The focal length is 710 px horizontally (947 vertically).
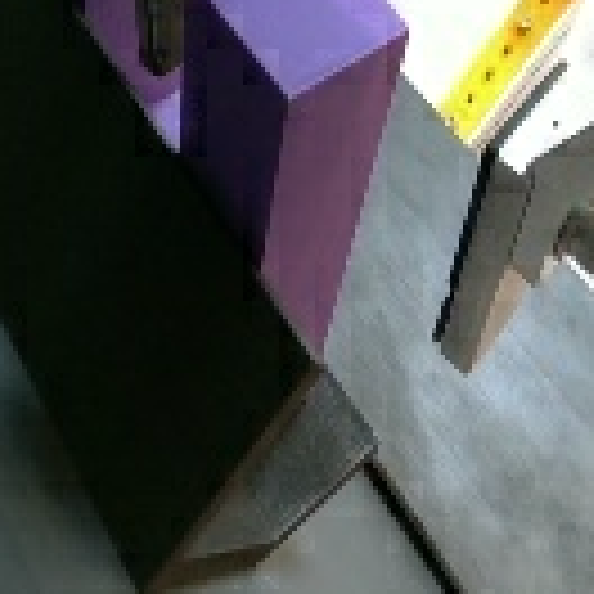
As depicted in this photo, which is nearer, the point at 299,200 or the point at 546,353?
the point at 299,200

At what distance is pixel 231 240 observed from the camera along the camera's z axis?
0.455 feet

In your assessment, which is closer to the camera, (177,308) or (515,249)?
(515,249)

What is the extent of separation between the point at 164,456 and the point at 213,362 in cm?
1.7

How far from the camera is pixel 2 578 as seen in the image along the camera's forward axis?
0.353 ft

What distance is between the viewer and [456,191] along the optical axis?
0.47 m

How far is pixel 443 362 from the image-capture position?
401mm

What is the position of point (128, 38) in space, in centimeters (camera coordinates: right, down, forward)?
(-4.2, -4.9, 17.5)

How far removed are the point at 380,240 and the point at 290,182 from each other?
312mm

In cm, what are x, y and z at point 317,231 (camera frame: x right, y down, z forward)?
(0.4, -1.0, 14.5)

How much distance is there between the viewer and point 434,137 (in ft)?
1.63

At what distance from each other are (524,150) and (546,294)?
0.37 metres

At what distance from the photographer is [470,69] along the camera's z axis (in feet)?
1.86

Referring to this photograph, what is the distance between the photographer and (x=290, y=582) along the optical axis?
7.80 inches

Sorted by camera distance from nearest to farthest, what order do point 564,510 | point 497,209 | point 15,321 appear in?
point 497,209 < point 15,321 < point 564,510

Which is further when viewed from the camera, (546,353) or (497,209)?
(546,353)

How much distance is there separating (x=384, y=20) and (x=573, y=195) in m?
0.04

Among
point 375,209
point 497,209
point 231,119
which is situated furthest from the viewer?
point 375,209

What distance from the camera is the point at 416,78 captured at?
58.9cm

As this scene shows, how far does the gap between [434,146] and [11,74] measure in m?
0.37

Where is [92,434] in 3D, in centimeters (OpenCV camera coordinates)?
(-4.2, 2.1, 14.4)

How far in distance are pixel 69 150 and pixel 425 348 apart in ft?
0.92

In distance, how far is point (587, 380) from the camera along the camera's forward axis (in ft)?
1.38
